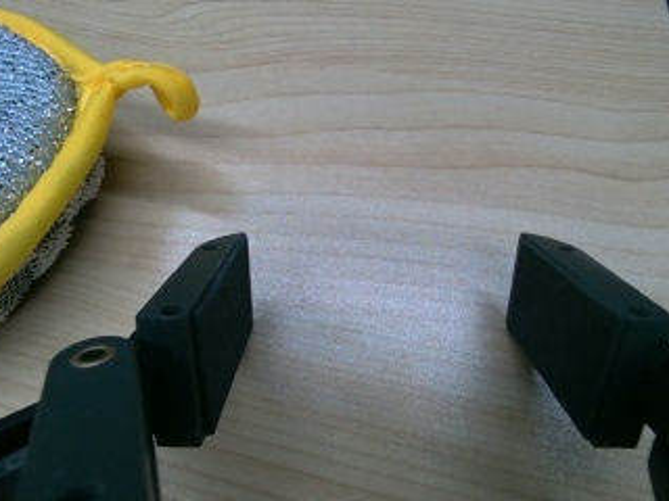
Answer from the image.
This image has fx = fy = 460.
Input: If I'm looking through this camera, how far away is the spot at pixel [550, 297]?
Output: 0.078 m.
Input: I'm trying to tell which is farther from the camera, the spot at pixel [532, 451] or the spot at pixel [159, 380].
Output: The spot at pixel [532, 451].
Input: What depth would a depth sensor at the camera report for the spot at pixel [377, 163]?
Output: 0.131 m.
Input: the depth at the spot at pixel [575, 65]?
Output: 0.148 m.
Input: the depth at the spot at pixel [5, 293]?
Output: 0.102 m.
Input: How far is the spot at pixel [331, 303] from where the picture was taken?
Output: 0.111 m.
